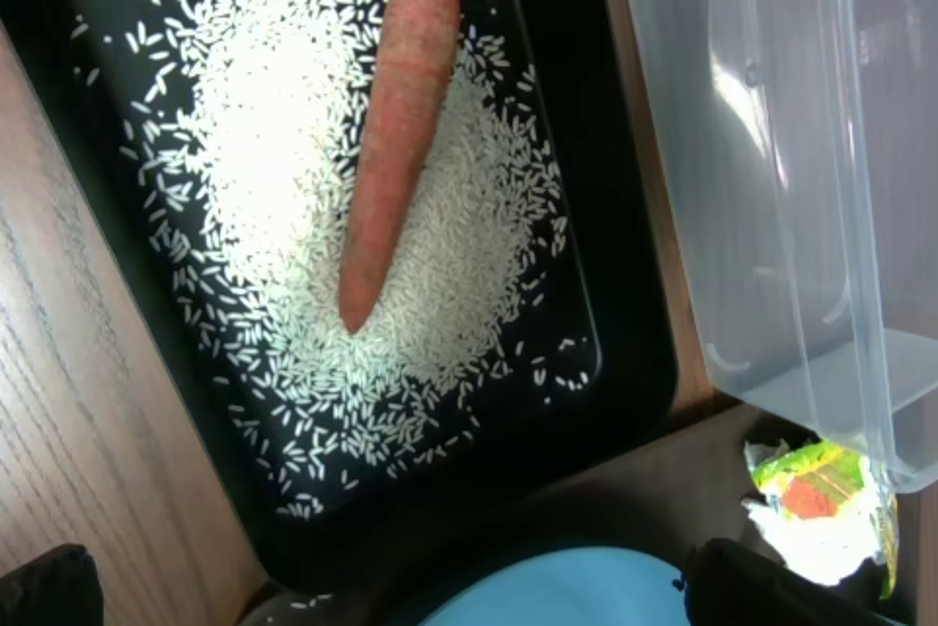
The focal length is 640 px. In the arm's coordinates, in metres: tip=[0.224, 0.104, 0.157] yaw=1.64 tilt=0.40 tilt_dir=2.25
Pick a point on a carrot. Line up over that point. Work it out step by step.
Carrot: at (416, 55)
Going straight down, the gripper lands at: (249, 344)
Offset right in the picture ~ 0.055 m
Offset up in the picture ~ 0.104 m
Picture right, in the arm's axes = (cos(yaw), sin(yaw)) = (cos(1.64), sin(1.64)) = (-0.069, 0.998)
Picture up, in the arm's axes = (-sin(yaw), cos(yaw)) = (-0.998, -0.069)
Move = offset right * picture right + offset up * picture up = 0.055 * (-0.069, 0.998) + 0.104 * (-0.998, -0.069) = (-0.108, 0.048) m
Target = tip + move = (0.224, 0.104) + (-0.108, 0.048) = (0.116, 0.152) m
Distance to move = sqrt((-0.108)**2 + 0.048**2) = 0.118 m
Lined up already (within 0.02 m)? 0.118 >= 0.02, so no
